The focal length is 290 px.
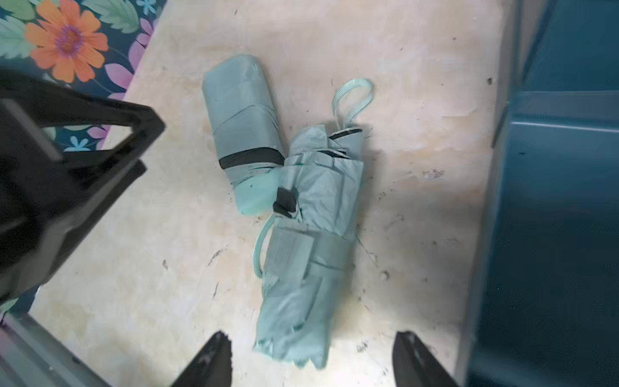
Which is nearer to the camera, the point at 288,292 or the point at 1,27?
the point at 288,292

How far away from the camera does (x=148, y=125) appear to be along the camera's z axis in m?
0.136

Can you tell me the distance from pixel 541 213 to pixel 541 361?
0.084 meters

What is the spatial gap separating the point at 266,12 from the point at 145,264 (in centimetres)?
32.4

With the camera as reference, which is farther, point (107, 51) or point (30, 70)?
point (107, 51)

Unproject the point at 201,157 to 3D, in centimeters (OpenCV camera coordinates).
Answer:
(-12.7, -4.0, 33.2)

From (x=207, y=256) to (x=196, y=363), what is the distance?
22.6cm

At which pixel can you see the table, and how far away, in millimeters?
(326, 2), 326 millimeters

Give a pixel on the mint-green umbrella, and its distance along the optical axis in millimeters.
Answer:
(312, 254), 195 millimeters

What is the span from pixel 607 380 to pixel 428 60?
0.767 ft

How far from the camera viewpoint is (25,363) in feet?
1.135

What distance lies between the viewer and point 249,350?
9.71 inches

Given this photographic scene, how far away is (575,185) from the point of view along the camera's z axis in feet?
0.624

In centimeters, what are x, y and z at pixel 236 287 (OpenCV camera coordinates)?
(-6.9, 8.2, 26.8)

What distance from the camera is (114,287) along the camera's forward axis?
328 mm

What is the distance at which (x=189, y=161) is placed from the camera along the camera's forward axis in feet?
1.107

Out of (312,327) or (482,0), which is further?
(482,0)

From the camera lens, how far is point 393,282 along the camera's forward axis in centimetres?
21.9

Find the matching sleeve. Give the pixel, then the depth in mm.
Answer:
[241,113], 275 mm

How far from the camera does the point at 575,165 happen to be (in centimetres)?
19.3
